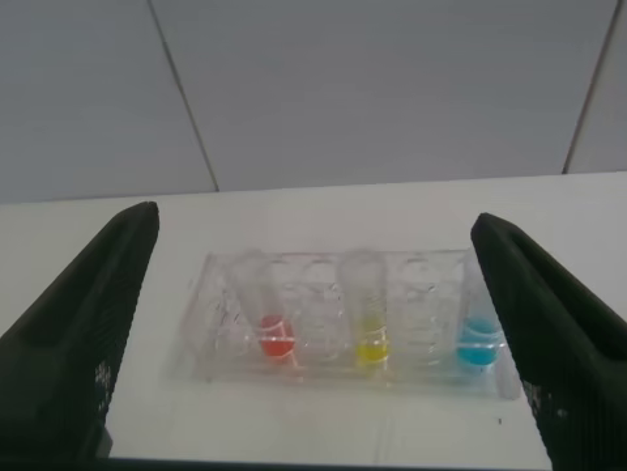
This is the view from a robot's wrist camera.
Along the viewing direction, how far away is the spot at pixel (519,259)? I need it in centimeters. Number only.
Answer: 10.1
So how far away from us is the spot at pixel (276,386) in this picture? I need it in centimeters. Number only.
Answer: 34.1
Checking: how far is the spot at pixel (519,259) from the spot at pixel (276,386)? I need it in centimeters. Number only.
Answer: 27.7
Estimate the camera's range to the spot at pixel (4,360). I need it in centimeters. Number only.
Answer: 6.7
